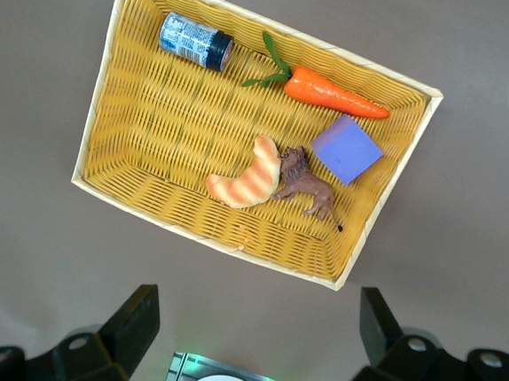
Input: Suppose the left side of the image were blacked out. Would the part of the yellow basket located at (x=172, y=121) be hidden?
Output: yes
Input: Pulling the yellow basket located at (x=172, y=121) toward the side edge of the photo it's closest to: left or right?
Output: left
